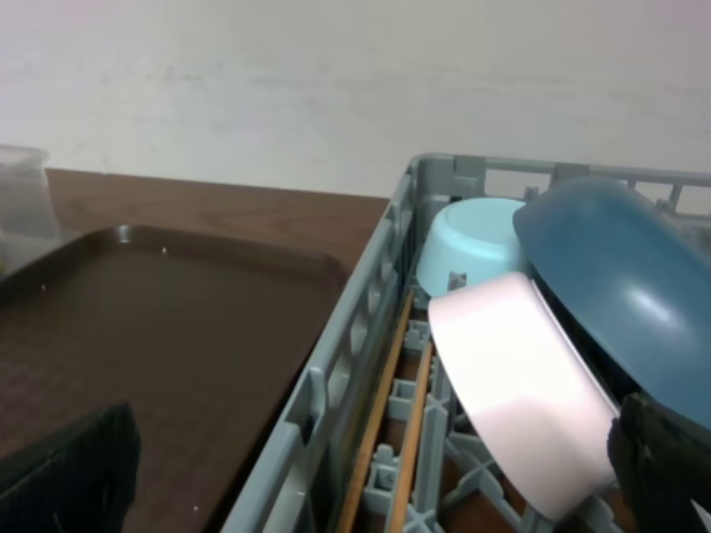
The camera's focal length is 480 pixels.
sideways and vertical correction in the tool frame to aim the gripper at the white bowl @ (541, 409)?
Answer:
Shift 6.8 centimeters to the right and 5.8 centimeters down.
